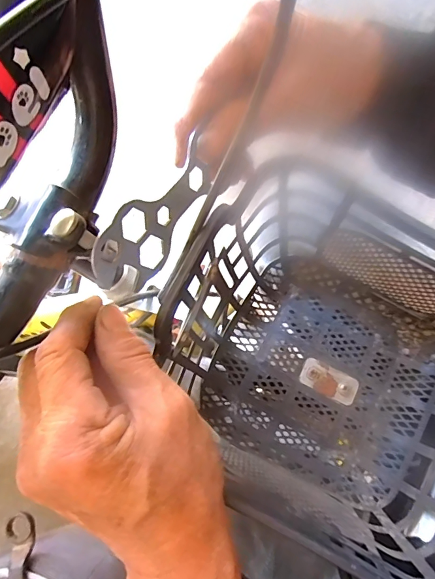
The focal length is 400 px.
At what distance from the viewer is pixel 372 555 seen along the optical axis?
0.22m

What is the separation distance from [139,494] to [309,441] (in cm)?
21.0

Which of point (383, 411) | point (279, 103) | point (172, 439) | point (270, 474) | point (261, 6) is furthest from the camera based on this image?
point (383, 411)

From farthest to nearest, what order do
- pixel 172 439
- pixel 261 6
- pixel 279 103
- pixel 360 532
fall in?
1. pixel 360 532
2. pixel 279 103
3. pixel 261 6
4. pixel 172 439

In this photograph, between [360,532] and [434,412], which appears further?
[434,412]

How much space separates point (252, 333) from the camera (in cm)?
34.5

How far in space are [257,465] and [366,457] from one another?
0.329 ft

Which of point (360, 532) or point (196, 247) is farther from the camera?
point (360, 532)

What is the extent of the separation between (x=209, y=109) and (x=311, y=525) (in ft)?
0.76

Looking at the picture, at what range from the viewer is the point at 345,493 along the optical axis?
0.31m

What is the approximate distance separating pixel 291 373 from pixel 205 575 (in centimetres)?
18.8

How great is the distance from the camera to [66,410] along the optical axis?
0.501 feet

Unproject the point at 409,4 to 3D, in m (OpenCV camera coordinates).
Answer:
(0.558, -0.830, 1.173)

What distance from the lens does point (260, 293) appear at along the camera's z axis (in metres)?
0.35

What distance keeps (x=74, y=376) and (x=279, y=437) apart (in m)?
0.22

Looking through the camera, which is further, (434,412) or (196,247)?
(434,412)

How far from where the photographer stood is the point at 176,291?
206 mm

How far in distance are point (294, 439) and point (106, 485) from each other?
0.21 meters

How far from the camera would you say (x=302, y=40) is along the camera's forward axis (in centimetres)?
20.6

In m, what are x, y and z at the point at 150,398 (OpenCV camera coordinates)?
(-0.029, 0.047, 0.173)

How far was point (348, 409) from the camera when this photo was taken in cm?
33.3

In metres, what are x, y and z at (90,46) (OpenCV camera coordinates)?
(-0.056, -0.107, 0.177)

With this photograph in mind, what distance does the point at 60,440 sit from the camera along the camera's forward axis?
14.8 centimetres
